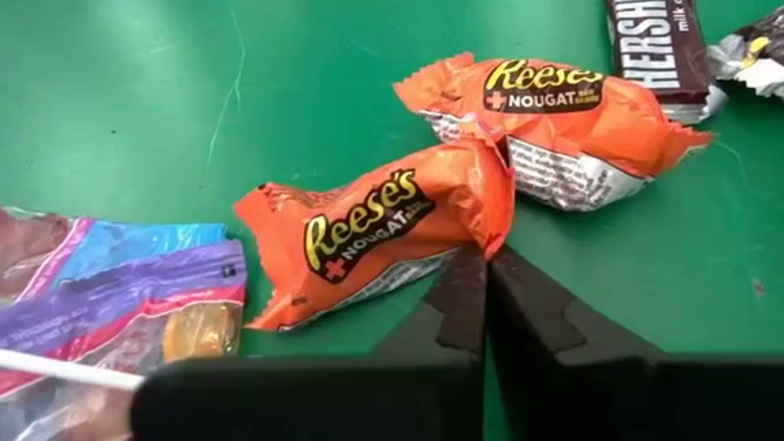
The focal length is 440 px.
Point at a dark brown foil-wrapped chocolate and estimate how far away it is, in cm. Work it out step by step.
Location: (654, 32)
Opposite edges: (613, 44), (698, 22)
Apparent size = √((698 - 613)² + (44 - 22)²) = 88 px
True size ≈ 2.5 cm
Depth = focal length × true size / apparent size = 440 × 2.5 / 88 = 12.5 cm
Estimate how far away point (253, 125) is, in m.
0.150
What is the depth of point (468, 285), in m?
0.079
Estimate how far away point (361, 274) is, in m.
0.105
